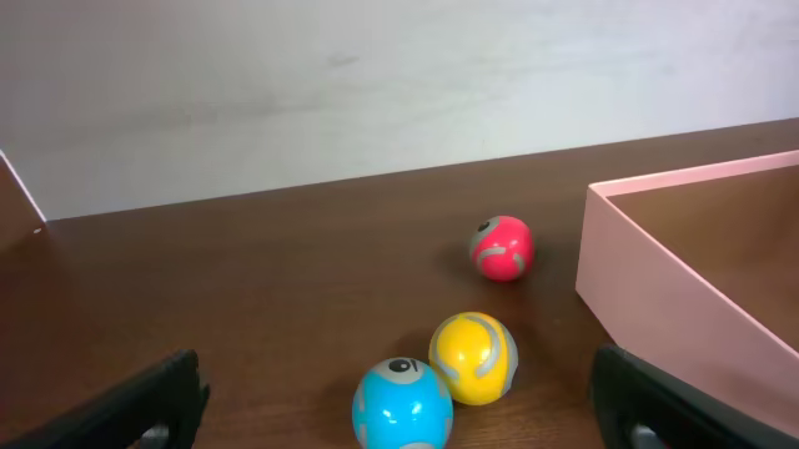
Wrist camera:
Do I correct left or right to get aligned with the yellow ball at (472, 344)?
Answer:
right
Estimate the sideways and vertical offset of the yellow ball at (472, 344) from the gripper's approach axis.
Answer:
Move the gripper 4.4cm to the right and 10.4cm down.
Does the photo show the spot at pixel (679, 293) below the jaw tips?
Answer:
No.
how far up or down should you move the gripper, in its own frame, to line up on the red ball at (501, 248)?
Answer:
In gripper coordinates, the vertical correction needed to align with the red ball at (501, 248) is 9.9cm down.
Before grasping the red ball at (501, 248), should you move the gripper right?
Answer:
Yes
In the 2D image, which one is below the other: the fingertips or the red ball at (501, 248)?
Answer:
The fingertips appear below the red ball at (501, 248) in the 2D image.
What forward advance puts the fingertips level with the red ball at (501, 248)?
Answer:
About 23.4cm, forward only.
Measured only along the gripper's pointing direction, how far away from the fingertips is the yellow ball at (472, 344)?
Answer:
Roughly 12.1cm ahead of the tips.
